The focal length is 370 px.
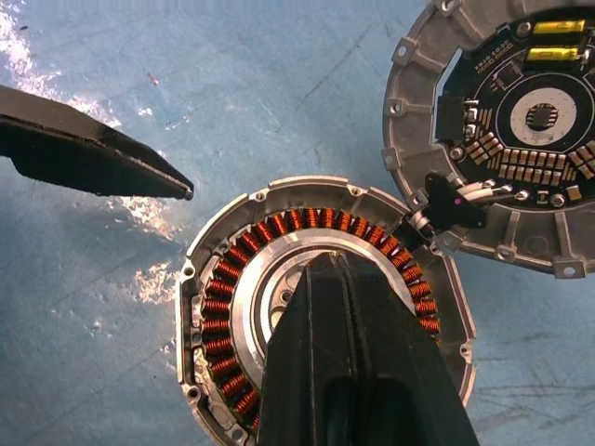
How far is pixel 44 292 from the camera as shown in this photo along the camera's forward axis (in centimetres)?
13.1

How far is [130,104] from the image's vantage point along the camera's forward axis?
0.552 ft

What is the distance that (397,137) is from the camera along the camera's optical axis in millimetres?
127

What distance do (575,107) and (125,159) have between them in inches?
5.02

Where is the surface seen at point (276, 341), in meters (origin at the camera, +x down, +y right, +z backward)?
(0.022, -0.003, -0.068)

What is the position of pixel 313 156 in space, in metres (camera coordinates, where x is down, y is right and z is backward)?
(-0.032, 0.009, -0.173)

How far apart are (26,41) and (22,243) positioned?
10.4 centimetres

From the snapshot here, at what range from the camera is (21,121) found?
9.6 centimetres

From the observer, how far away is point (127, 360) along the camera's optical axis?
127mm

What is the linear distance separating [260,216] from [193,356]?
5.2 cm

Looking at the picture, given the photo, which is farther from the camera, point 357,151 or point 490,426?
point 357,151

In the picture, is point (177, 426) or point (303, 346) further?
point (177, 426)

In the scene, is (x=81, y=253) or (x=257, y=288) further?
(x=81, y=253)

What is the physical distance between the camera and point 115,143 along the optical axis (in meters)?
0.106

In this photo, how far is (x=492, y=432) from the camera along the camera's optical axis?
138 mm

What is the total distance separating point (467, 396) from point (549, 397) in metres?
0.067

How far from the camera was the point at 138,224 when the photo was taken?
0.147 meters

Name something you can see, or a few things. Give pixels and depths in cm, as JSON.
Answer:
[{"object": "lid", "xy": [437, 56], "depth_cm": 11.2}, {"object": "housing", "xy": [224, 308], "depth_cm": 11.5}]
